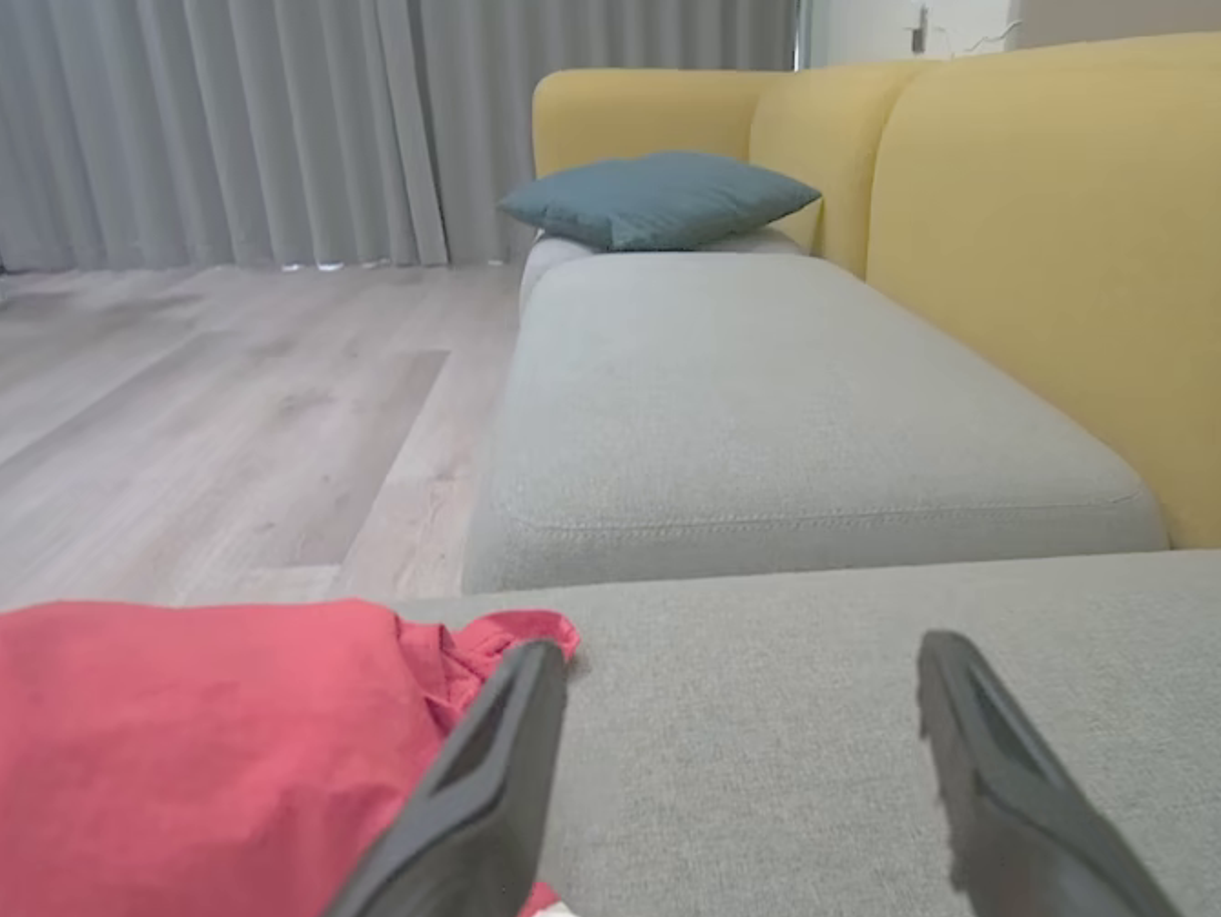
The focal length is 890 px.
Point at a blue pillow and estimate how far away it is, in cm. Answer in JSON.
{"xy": [675, 197], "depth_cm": 165.0}
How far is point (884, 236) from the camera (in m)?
1.51
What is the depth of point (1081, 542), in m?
0.70
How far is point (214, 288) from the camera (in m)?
3.05
